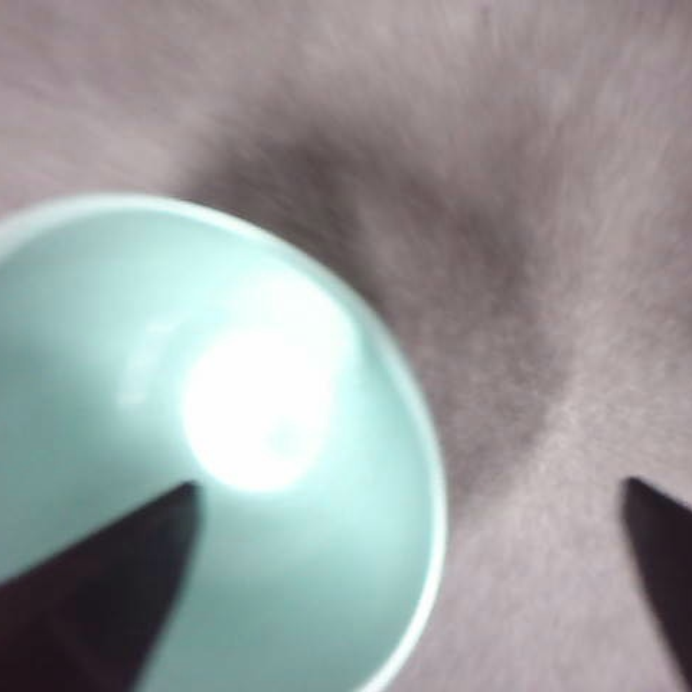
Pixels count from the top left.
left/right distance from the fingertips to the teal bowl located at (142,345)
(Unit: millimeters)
74 mm to the left.
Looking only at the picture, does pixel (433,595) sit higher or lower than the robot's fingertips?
Lower.
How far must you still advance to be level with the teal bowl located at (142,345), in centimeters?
About 6.0 cm.
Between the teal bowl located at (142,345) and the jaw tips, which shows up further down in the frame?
The jaw tips.
